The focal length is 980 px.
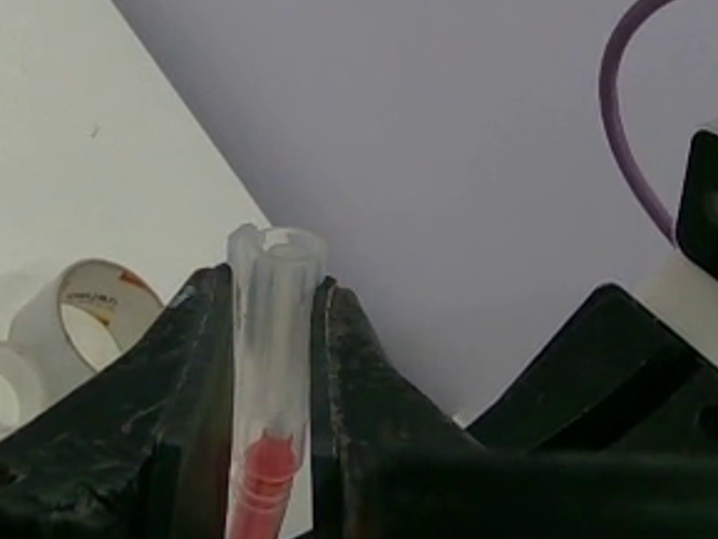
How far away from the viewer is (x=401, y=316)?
82.6 cm

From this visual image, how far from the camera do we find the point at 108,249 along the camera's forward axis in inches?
24.84

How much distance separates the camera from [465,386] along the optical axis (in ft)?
2.696

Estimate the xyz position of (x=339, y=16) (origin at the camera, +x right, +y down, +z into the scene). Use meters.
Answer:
(-0.016, -0.201, 0.763)

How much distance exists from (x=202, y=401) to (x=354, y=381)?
0.016 metres

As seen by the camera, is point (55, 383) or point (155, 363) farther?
point (55, 383)

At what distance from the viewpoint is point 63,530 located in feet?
0.162

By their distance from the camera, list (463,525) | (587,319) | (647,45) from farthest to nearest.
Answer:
(647,45)
(587,319)
(463,525)

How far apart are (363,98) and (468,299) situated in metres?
0.183

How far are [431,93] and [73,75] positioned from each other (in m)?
0.271

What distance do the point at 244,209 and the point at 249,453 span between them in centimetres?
62.6

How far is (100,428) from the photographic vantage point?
88 millimetres

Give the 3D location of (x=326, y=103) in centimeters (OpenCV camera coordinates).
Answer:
(-2.7, -13.6, 79.1)

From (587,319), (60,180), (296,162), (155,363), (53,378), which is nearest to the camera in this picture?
(155,363)

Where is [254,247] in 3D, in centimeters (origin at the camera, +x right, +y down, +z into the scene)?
(-1.5, -0.3, 14.1)

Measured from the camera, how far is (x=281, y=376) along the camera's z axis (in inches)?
5.94

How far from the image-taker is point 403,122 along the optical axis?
77.2 cm

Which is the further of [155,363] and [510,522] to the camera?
[155,363]

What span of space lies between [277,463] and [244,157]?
0.691m

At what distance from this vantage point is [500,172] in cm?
75.5

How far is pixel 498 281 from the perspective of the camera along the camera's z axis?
2.574 ft

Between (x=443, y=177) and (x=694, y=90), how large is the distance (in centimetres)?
19.7

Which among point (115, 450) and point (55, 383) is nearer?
point (115, 450)
